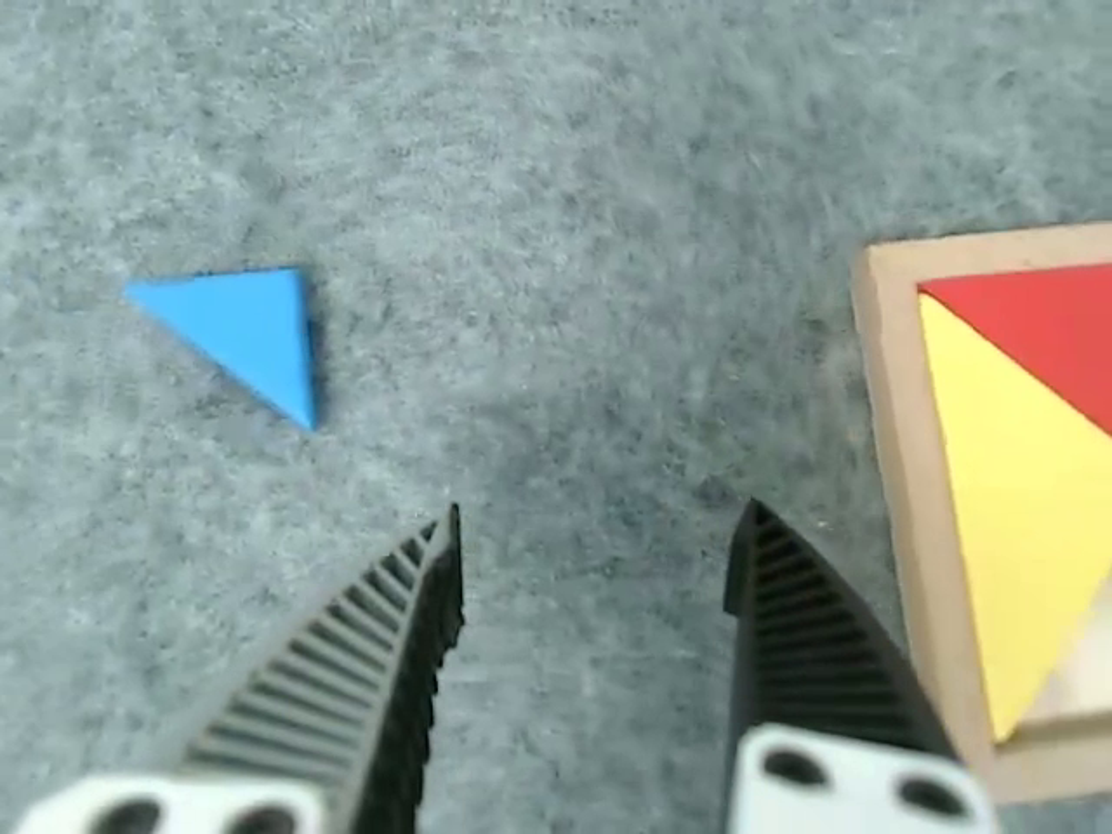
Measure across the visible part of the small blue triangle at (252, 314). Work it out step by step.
True size ≈ 2.2 cm
Opposite edges: (217, 362), (285, 270)
Size in pixels = √((285 - 217)² + (362 - 270)²) = 114 px
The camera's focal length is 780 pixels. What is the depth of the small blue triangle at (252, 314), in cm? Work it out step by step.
Distance from the camera = focal length · true size / size in pixels = 780 · 2.2 / 114 = 15.1 cm
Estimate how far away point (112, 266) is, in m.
0.160
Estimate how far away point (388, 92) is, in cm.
16.6
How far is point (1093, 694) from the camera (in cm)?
15.7
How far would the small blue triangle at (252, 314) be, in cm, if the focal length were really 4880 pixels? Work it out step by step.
Distance from the camera = focal length · true size / size in pixels = 4880 · 2.2 / 114 = 94.2 cm
